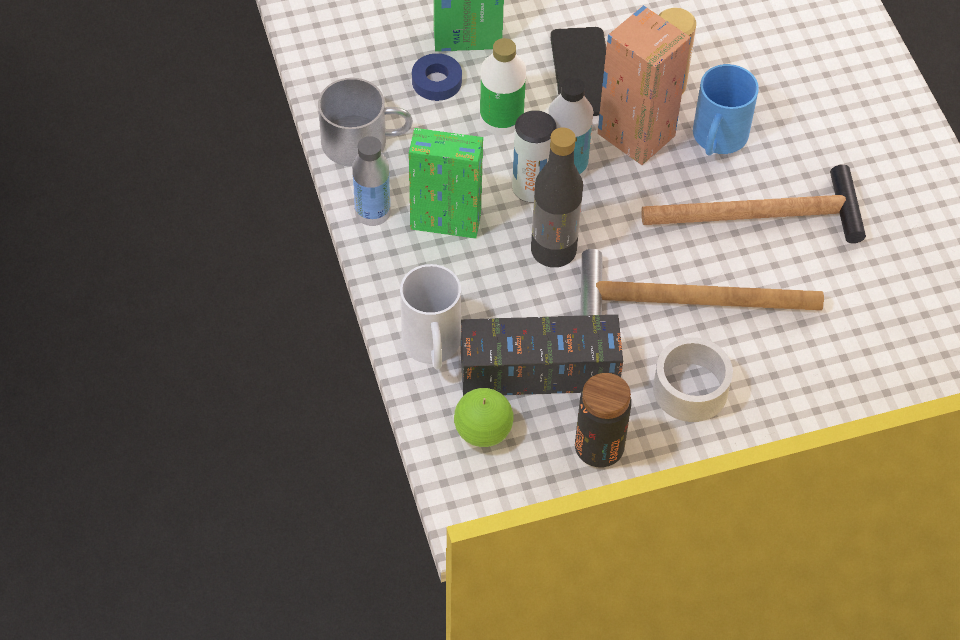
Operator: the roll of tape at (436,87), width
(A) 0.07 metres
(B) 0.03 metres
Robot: (A)
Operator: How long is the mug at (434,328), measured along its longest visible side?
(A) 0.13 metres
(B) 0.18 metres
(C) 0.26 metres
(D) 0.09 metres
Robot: (A)
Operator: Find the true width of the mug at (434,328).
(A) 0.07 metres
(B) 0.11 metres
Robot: (A)
